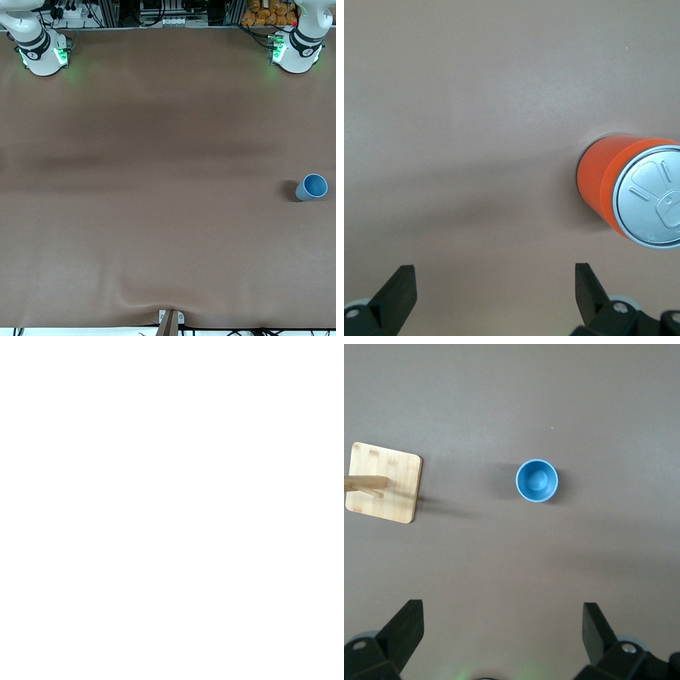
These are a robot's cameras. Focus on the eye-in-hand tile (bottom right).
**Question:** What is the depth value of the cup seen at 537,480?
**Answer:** 59 cm

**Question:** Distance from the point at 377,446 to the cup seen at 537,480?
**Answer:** 37 cm

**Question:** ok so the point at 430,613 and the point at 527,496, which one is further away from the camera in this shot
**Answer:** the point at 430,613

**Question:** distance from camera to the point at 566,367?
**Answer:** 57 cm

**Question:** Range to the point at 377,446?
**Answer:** 62 cm

